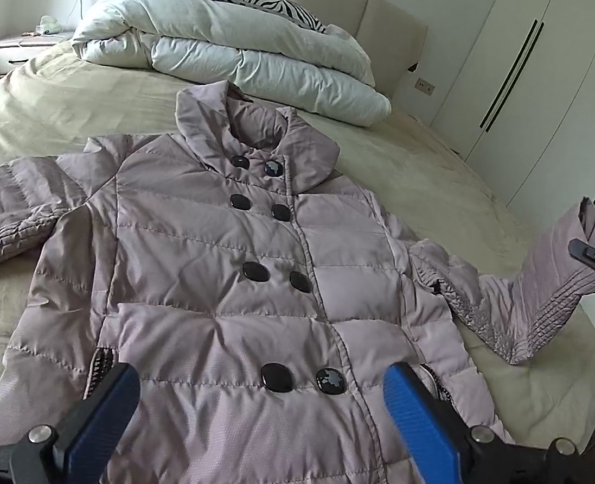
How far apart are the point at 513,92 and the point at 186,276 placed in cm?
236.5

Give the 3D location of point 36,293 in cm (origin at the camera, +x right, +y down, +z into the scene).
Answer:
(-19.8, 3.5, 19.5)

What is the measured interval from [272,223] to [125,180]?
0.574ft

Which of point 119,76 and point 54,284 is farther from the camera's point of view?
point 119,76

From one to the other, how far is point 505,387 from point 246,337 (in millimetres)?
379

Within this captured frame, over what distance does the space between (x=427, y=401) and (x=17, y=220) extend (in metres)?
0.329

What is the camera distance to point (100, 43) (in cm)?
66.0

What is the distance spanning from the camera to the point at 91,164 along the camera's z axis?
32.0cm

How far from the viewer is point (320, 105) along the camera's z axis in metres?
0.928

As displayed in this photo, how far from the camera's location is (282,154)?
1.600 ft

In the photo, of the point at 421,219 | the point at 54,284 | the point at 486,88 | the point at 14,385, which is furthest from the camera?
the point at 486,88

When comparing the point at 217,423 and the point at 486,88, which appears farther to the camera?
the point at 486,88

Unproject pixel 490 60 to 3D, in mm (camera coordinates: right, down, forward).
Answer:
(1427, -1331, 1856)

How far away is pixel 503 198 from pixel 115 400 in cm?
226.1

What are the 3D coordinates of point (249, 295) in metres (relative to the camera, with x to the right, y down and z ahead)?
(-0.042, 0.047, 0.289)

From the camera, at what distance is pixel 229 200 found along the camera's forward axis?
39.6 centimetres

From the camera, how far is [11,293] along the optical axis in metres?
0.190

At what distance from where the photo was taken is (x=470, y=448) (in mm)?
62

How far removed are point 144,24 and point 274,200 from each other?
69.3 centimetres

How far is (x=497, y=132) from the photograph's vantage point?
1870mm

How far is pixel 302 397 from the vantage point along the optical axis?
22.5 centimetres

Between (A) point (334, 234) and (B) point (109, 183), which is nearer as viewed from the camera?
(B) point (109, 183)

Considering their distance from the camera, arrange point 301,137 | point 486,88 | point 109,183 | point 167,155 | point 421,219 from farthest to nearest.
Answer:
point 486,88 > point 421,219 > point 301,137 > point 167,155 > point 109,183
